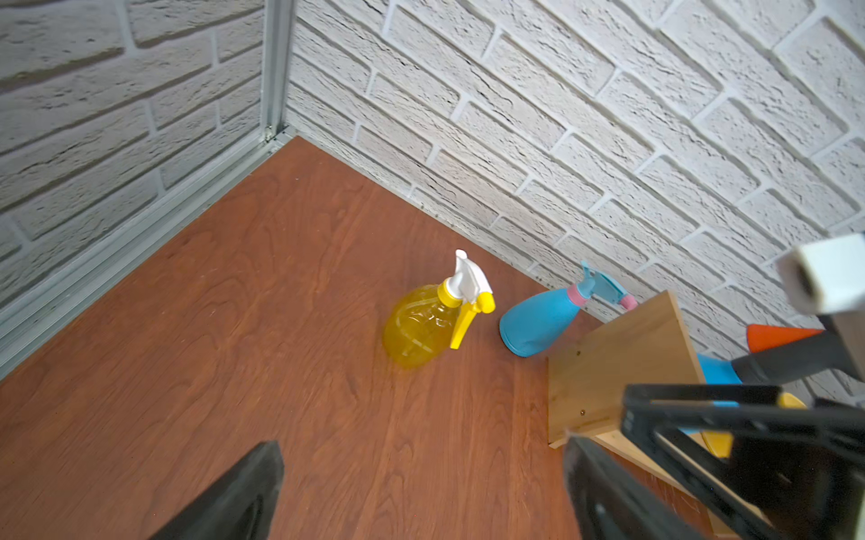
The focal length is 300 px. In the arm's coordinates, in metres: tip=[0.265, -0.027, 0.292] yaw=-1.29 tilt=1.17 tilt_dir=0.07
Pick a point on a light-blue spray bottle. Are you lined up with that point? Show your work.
Light-blue spray bottle: at (537, 322)
Going straight down, the gripper lands at: (299, 503)
Offset right in the picture: about 0.297 m
Offset up in the picture: about 0.220 m
Picture right, in the arm's axes = (cos(yaw), sin(yaw)) = (cos(-1.29), sin(-1.29)) = (0.277, -0.961)
Picture up, in the arm's axes = (-sin(yaw), cos(yaw)) = (0.961, 0.277)
Move = offset right * picture right + offset up * picture up = 0.297 * (0.277, -0.961) + 0.220 * (0.961, 0.277) = (0.294, -0.224) m
Goal = tip + move = (0.265, -0.027) + (0.294, -0.224) = (0.559, -0.251) m
Length of the move = sqrt(0.294^2 + (-0.224)^2) = 0.370 m
Lined up (within 0.02 m)? 0.370 >= 0.02, so no
